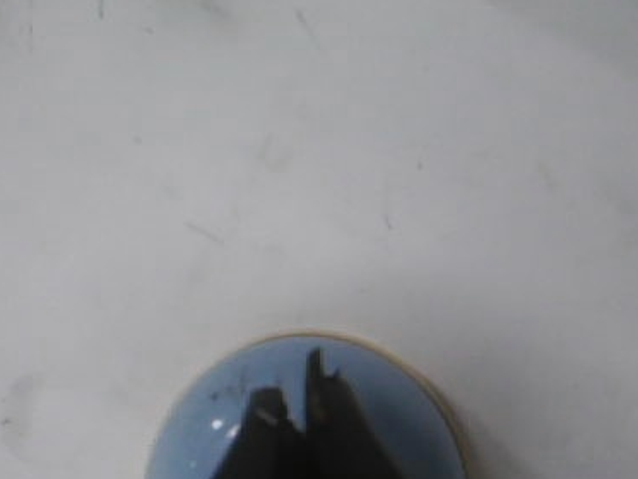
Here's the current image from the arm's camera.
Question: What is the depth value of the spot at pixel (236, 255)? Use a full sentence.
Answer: The camera sees the spot at pixel (236, 255) at a depth of 18.5 cm.

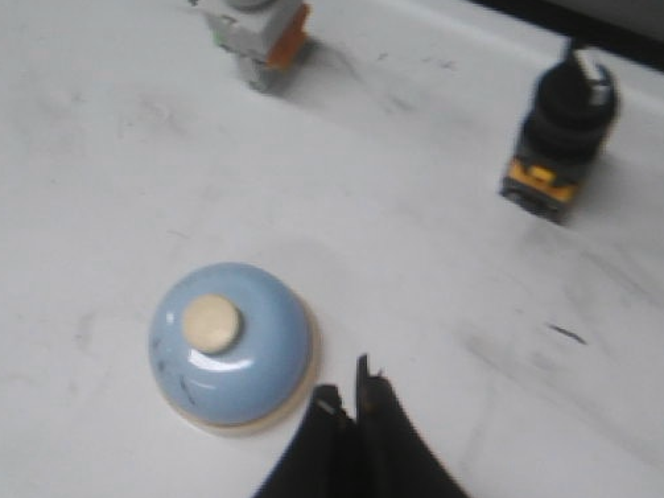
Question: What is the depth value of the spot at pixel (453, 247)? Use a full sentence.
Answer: The camera sees the spot at pixel (453, 247) at a depth of 26.9 cm.

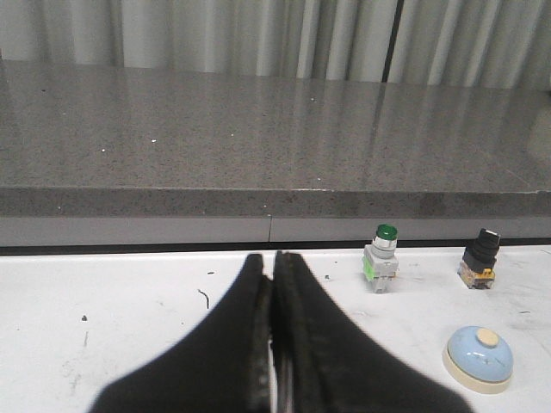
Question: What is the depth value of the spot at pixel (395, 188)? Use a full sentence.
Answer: The camera sees the spot at pixel (395, 188) at a depth of 55.8 cm.

